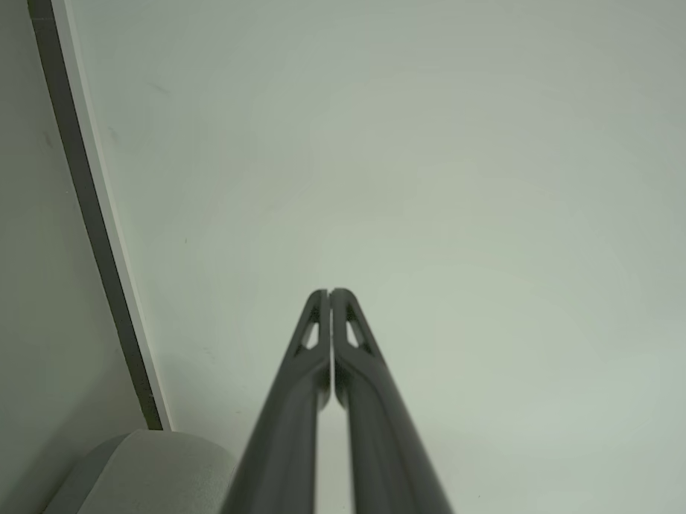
[request] Out of the surface at (39, 454) and the surface at (460, 400), which one is the farther away?
[reply] The surface at (460, 400)
[request] In this picture, how far from the camera is the surface at (192, 37) (cm)?
[reply] 57.1 cm
[request] Estimate the camera's range to the surface at (217, 186). Give it in cm.
[reply] 66.5 cm
[request] Looking at this photo, what's the depth of the surface at (305, 242) (cm)?
[reply] 71.3 cm
[request] The surface at (39, 454) to the surface at (192, 37), how far (cm)?
[reply] 73.9 cm
[request] Measure how far the surface at (460, 400) and the surface at (74, 235) are from each other. Give it in cm.
[reply] 91.1 cm
[request] Find the distance between the surface at (623, 434) and the camera. Give it in cm.
[reply] 92.7 cm
[request] So how far away from us is the surface at (74, 235) in this picture (cm)?
[reply] 65.4 cm
